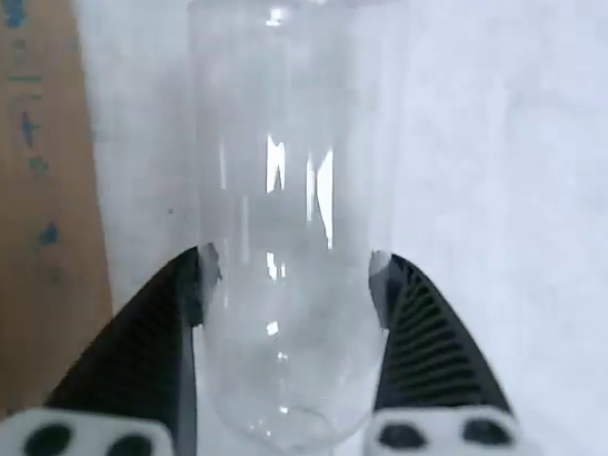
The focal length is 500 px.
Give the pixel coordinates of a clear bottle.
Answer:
(293, 114)

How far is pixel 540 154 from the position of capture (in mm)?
130

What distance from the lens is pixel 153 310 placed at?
0.360 feet

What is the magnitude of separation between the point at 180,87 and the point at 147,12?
2.0 cm

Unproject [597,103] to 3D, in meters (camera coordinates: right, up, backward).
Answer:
(0.074, 0.031, -0.126)

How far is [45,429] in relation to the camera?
2.98 inches

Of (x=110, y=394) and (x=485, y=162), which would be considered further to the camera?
(x=485, y=162)

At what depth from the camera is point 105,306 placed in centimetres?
14.7

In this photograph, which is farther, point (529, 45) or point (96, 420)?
point (529, 45)

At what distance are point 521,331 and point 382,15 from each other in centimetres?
9.4

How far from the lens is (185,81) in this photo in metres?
0.134

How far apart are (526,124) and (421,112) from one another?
26 millimetres

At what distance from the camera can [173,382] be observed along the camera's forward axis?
9.2cm

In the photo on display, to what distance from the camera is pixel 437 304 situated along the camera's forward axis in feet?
0.370

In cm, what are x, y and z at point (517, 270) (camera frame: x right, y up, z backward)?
(5.8, -1.2, -13.8)

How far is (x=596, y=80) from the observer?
12.4 centimetres
